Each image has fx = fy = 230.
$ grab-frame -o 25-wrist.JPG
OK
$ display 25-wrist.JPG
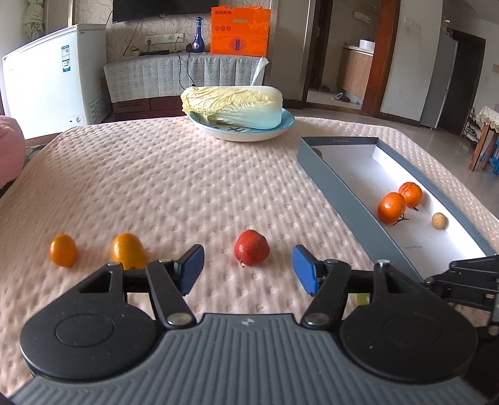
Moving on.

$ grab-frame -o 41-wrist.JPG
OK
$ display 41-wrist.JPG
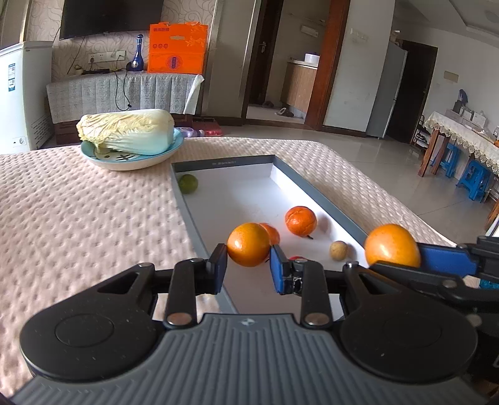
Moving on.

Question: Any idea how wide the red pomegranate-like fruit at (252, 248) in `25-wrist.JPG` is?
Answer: 3.1 centimetres

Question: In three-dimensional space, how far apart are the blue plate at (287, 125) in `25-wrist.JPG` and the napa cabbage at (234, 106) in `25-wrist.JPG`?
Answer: 10.6 centimetres

